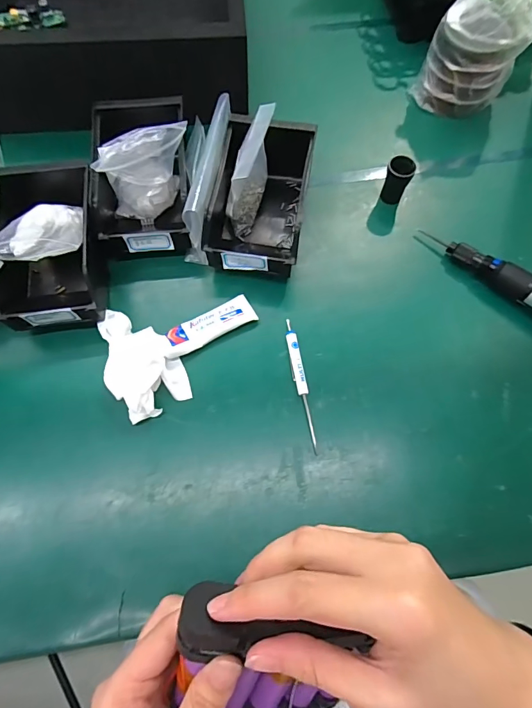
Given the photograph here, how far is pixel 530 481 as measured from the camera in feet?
1.347

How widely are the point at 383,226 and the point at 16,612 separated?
1.854 feet

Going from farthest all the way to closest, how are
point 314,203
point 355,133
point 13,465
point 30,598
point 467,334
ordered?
point 355,133
point 314,203
point 467,334
point 13,465
point 30,598

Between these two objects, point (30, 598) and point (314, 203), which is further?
point (314, 203)

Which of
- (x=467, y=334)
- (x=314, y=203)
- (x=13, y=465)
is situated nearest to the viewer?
(x=13, y=465)

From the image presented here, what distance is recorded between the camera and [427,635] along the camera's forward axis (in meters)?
0.163

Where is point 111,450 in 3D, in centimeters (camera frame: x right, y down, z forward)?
(-15.7, 9.8, 41.2)

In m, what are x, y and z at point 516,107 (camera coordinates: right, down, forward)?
(0.368, -0.363, 0.597)

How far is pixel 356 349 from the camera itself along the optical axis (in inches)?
17.81

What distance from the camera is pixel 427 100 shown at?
0.576 m

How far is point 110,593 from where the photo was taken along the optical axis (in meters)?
0.366

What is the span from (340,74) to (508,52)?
23.2cm

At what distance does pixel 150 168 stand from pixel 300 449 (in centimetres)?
35.6

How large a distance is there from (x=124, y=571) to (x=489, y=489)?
1.183 ft

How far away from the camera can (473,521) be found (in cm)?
39.6

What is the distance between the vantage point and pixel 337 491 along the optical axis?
15.72 inches

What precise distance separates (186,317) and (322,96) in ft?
1.364

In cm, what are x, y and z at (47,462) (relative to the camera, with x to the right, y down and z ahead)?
(-22.0, 10.9, 41.0)

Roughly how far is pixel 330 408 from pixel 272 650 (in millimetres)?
263

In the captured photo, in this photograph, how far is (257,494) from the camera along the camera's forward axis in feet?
1.303

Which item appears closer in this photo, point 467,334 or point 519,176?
point 467,334

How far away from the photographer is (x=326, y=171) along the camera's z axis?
560 mm
